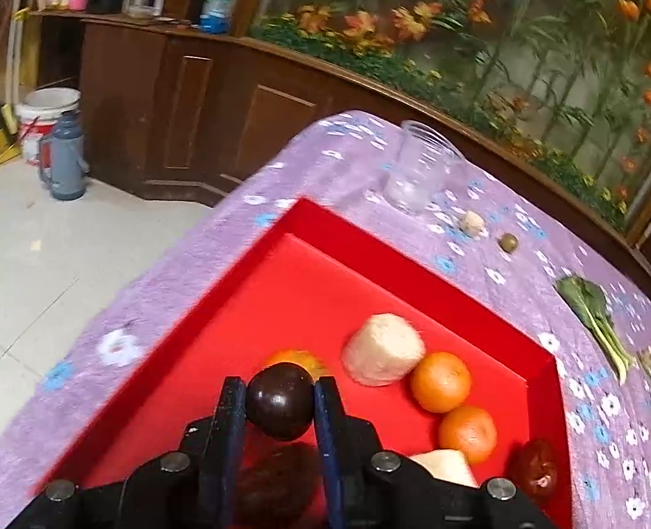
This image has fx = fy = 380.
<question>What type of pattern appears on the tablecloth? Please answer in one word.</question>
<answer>Floral</answer>
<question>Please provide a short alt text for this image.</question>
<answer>A gripper grasps a dark round item over a red tray of produce.</answer>
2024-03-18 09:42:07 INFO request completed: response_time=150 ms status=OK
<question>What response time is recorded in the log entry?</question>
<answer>150 ms</answer>
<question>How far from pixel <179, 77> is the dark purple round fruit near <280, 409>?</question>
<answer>56.0 inches</answer>
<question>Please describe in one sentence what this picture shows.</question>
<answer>A black gripper holds a dark, round, glossy object above a red tray containing orange fruits and other food items, on a table covered with a patterned cloth.</answer>
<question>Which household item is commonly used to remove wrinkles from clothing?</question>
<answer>A clothes iron</answer>
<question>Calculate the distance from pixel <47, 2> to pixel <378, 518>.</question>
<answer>76.6 inches</answer>
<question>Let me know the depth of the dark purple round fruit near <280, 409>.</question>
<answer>4.3 inches</answer>
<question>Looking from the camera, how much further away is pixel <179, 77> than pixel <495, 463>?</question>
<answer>39.9 inches</answer>
